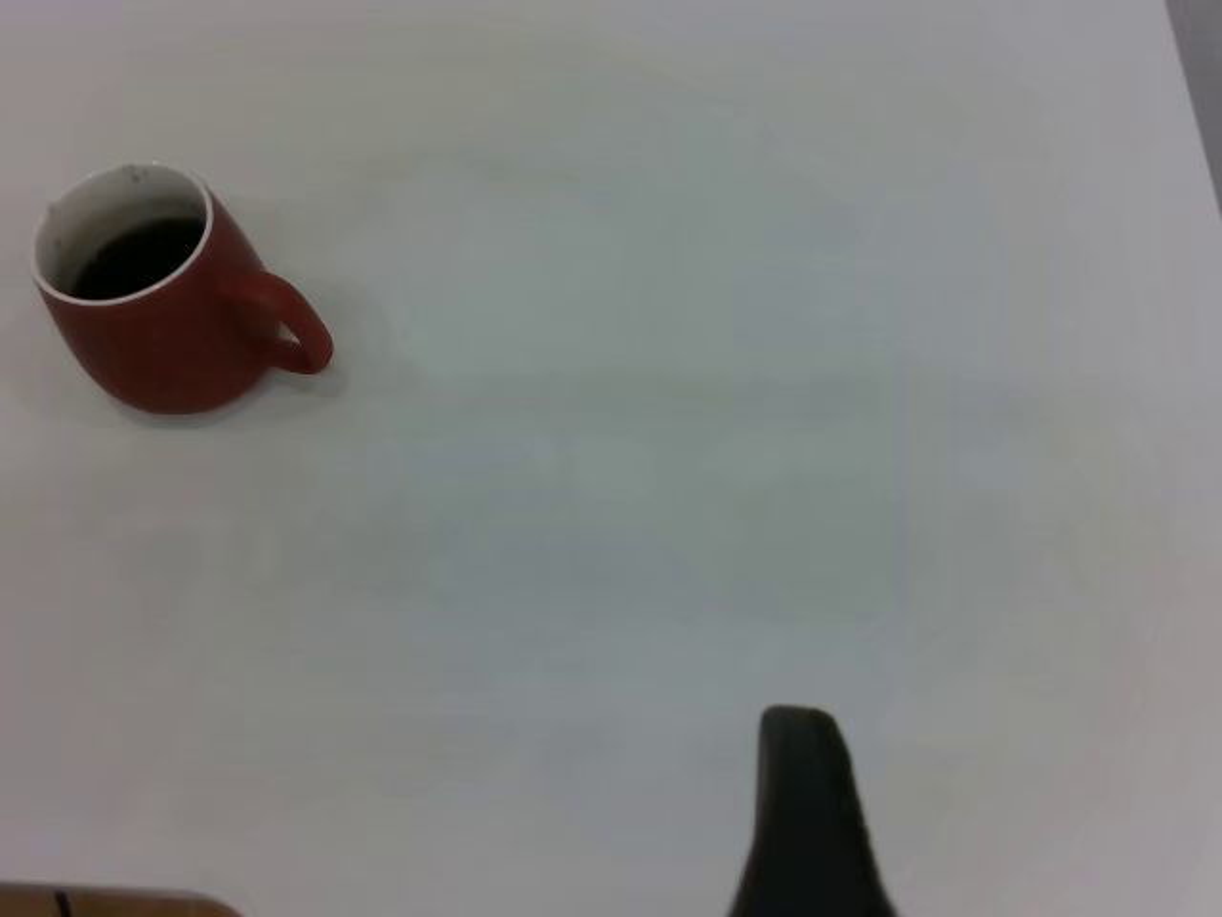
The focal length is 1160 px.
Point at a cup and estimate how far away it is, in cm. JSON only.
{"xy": [163, 323], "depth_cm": 51.1}
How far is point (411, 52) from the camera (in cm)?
68.9
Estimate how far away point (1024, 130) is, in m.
0.65
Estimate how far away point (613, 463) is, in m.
0.55
